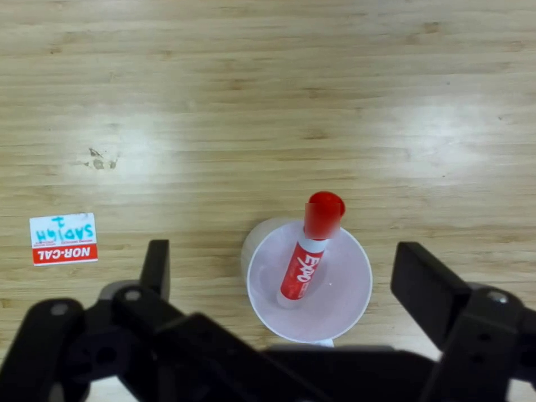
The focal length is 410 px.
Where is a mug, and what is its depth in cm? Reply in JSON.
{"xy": [345, 294], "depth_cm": 25.8}
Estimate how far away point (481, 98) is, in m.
0.325
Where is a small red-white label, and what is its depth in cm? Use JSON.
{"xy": [65, 239], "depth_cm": 32.7}
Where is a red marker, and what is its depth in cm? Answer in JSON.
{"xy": [302, 270], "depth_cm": 24.6}
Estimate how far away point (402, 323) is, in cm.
33.5
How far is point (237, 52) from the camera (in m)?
0.321
